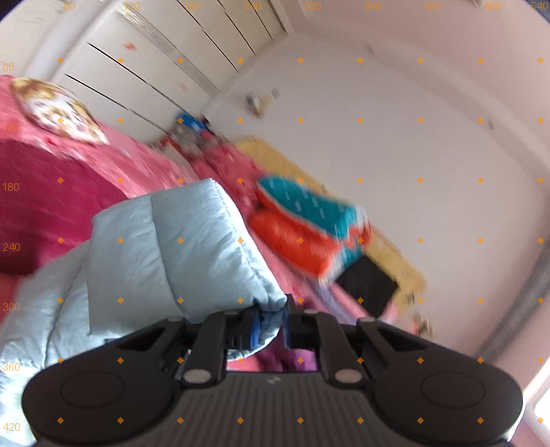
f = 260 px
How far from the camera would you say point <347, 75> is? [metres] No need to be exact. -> 2.0 m
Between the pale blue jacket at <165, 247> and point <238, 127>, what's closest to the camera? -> the pale blue jacket at <165, 247>
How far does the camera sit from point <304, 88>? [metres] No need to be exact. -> 2.1 m
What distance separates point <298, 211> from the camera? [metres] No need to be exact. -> 1.3 m
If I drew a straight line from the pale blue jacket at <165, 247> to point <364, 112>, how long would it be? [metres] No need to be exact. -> 2.2 m
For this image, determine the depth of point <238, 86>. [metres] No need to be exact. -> 2.3 m
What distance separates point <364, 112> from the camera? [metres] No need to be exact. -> 1.9 m
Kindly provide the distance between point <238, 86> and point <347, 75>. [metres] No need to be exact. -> 1.1 m
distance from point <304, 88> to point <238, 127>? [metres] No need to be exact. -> 0.7 m
